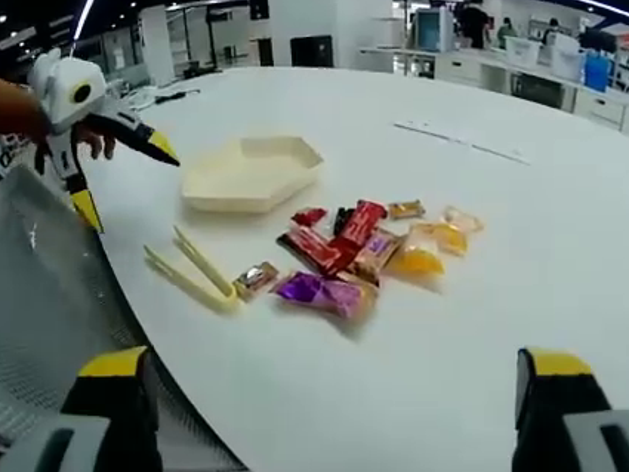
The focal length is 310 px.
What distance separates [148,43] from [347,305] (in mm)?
6692

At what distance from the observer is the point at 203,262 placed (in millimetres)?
315

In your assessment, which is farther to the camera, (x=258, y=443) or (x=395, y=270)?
(x=395, y=270)

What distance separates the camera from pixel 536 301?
0.231 meters

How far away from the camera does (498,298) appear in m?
0.245

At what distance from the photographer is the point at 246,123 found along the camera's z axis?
71.1cm

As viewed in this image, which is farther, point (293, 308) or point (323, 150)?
point (323, 150)

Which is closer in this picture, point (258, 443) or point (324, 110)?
point (258, 443)

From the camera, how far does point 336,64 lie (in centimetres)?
278.0

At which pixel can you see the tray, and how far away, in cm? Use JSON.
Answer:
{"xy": [249, 173], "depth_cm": 47.5}

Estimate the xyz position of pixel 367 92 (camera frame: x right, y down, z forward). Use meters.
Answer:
(0.162, -0.446, 0.887)

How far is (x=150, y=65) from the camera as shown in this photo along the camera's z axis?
487.2 centimetres

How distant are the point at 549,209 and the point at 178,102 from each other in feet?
4.076

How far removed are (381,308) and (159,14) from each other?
6860 millimetres

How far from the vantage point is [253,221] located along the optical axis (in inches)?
14.88

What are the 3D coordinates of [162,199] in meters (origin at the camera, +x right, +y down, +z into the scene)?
(-0.241, -0.055, 0.447)

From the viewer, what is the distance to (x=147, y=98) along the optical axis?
1.256m

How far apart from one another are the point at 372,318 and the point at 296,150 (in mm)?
336
